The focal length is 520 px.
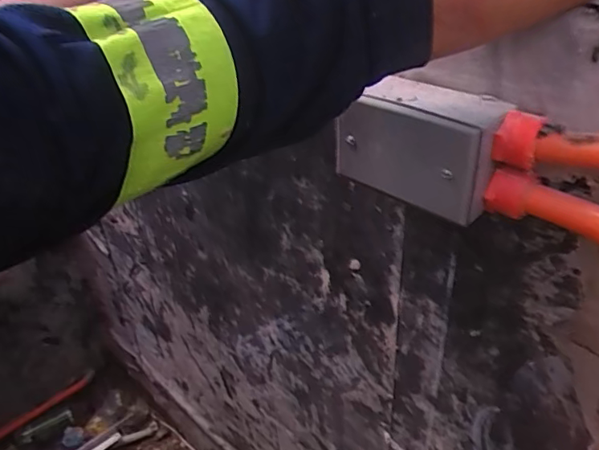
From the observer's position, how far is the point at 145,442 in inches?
53.69

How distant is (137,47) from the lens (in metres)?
0.194

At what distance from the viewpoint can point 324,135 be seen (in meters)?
0.479

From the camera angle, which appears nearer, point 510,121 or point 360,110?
point 510,121

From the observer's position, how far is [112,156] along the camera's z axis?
0.190 meters

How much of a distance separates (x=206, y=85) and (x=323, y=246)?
370 millimetres

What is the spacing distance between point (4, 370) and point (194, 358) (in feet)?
2.194

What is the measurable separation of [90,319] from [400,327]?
1.221 meters

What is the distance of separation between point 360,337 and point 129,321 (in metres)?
0.878

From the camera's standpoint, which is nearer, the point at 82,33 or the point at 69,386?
the point at 82,33

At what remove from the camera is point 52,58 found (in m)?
0.182

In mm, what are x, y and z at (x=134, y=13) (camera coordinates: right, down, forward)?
(-65, -83, 203)

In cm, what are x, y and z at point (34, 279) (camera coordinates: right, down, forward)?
(-67.0, 13.7, 130.1)

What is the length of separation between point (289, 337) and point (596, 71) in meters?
0.512

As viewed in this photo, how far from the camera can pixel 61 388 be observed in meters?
1.492

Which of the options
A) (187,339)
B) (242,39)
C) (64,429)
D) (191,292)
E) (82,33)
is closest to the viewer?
(82,33)

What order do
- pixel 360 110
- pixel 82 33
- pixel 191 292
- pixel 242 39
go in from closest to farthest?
pixel 82 33, pixel 242 39, pixel 360 110, pixel 191 292

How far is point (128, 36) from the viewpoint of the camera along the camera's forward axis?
0.641 ft

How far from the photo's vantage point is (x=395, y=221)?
0.469 metres

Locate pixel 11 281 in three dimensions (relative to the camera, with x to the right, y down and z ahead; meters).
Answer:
(-0.715, 0.141, 1.280)

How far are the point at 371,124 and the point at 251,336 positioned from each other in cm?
50.9

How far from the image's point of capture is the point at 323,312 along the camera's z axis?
0.619m

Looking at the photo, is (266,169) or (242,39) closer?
(242,39)
